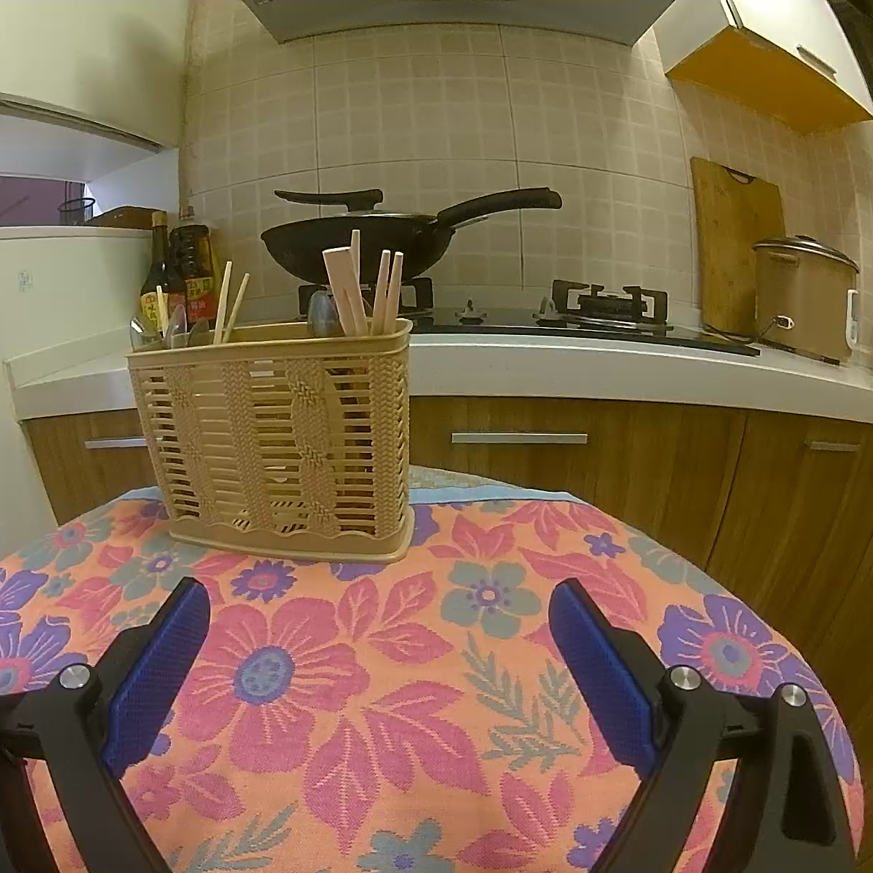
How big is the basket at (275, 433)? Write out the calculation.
Actual size ≈ 16.3 cm
Opposite edges: (269, 324), (271, 556)
Size in the image = √((271 − 269)² + (556 − 324)²) = 232 px
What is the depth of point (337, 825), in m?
0.128
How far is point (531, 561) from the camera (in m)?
0.273
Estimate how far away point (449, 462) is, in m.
0.456
